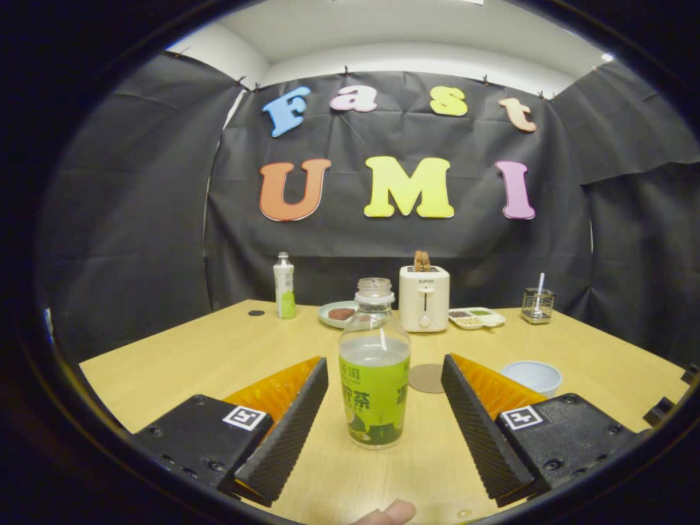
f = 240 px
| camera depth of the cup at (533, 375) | 6.6 in |
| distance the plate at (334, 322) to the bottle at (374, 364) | 17.2 in |
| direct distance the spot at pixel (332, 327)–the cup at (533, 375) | 19.4 in |
